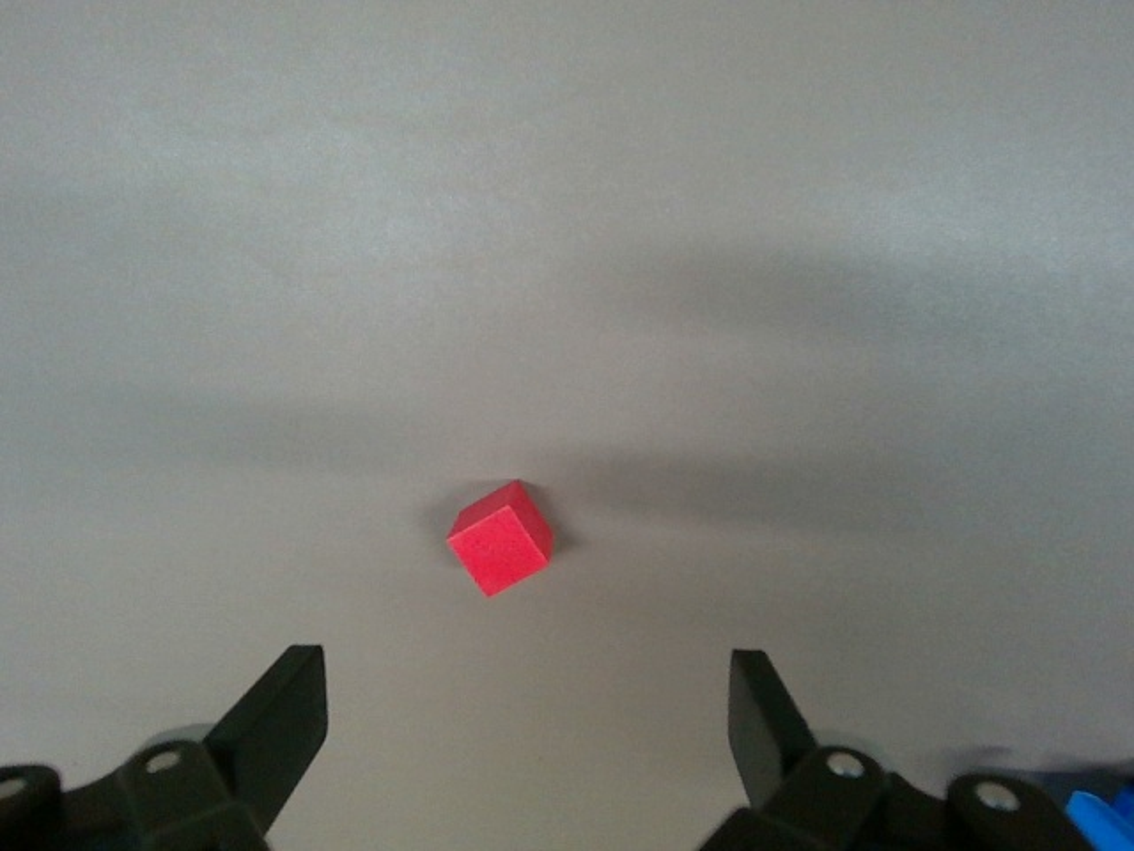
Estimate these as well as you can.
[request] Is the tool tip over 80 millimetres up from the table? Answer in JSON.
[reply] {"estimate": true}
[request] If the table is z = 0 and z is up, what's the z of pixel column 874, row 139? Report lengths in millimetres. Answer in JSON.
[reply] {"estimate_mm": 0}
